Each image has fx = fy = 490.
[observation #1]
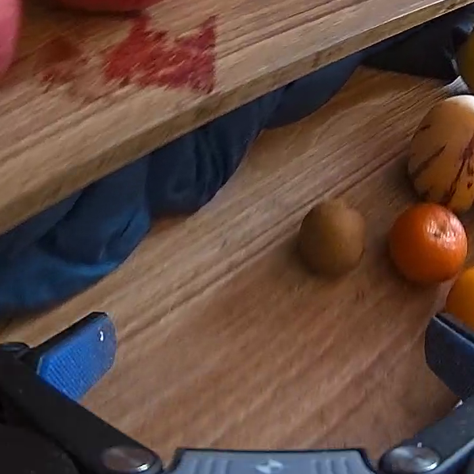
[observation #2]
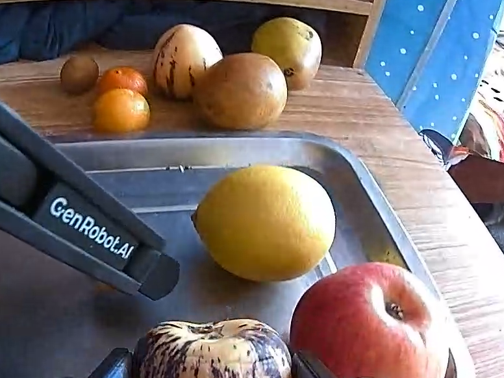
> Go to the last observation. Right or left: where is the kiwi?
left
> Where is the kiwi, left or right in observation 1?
right
